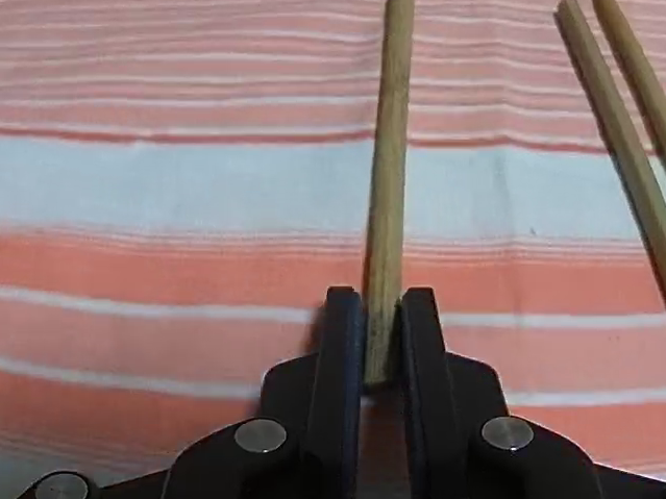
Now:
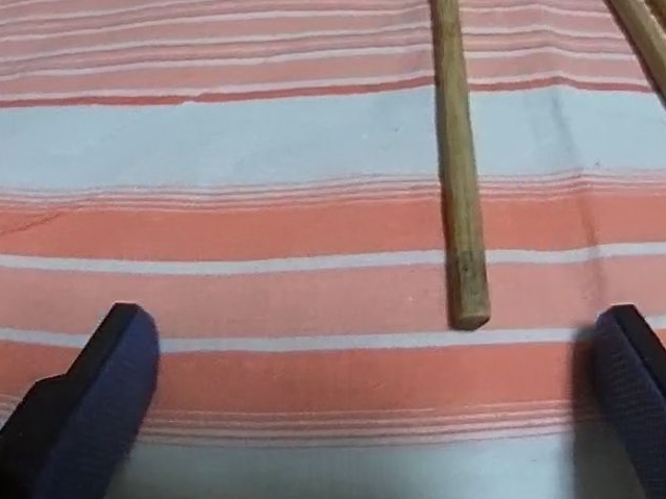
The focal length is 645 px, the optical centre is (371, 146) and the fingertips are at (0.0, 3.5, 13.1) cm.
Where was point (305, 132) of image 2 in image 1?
[244, 181]
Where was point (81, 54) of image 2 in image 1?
[46, 85]
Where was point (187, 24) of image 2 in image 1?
[148, 61]
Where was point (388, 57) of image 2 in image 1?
[336, 107]
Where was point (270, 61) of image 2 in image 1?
[222, 105]
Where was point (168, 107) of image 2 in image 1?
[120, 146]
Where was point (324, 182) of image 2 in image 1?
[256, 234]
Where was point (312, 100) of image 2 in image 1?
[254, 148]
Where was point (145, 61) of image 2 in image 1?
[104, 97]
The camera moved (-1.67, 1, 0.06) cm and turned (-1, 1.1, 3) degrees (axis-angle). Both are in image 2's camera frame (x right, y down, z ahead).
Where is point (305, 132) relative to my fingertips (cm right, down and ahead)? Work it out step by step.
In image 1: (244, 181)
Lens distortion: small
With the camera's turn undone = (244, 181) rotated by (1, -1.1, -3) degrees = (233, 177)
Parallax in x = 233 - 305 = -72 px
Pixels from centre = 233 - 371 = -138 px
Depth = (focal length * move right - pixels from centre * move ahead) / parallax = (645 * (-1.67) - (-138) * 0.06) / (-72) = (-1077.15 - (-8.28)) / (-72) = -1068.87 / (-72) = 14.8 cm
Right of the camera = (x - centre x) * depth / focal length = (305 - 371) * 14.8 / 645 = -1.5 cm
Down from the camera = (y - centre y) * depth / focal length = (132 - 146) * 14.8 / 645 = -0.3 cm
Offset = (right, down, depth) - fingertips = (-1.5, -0.3, 14.8) - (0.0, 3.5, 13.1) = (-1.5, -3.8, 1.7) cm
Is that point where the fingertips would close? no
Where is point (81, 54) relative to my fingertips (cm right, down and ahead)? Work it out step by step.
In image 1: (46, 85)
Lens distortion: too large to triangulate
Depth ≈ 16.1 cm
Right of the camera ≈ -7.8 cm
Down from the camera ≈ -2.5 cm
Offset = (right, down, depth) - fingertips = (-7.8, -2.5, 16.1) - (0.0, 3.5, 13.1) = (-7.8, -6.0, 3.0) cm
Is that point where the fingertips would close? no
